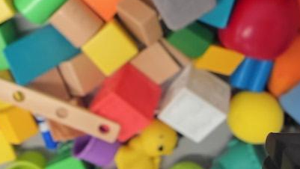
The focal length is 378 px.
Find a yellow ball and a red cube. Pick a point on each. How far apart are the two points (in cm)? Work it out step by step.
Yellow ball: at (255, 116), depth ≈ 42.1 cm
Red cube: at (127, 99), depth ≈ 40.5 cm
Difference in the image plane ≈ 14.3 cm
Depth difference = 42.1 - 40.5 = 1.6 cm
Distance = √(difference in the image plane² + depth difference²) = √(14.3² + 1.6²) = 14.4 cm
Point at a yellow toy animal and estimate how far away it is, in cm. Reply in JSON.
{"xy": [146, 148], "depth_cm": 45.3}
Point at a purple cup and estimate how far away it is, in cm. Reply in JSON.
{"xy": [93, 149], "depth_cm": 43.2}
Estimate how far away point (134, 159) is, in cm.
46.0
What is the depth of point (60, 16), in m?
0.40
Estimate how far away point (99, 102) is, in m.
0.41
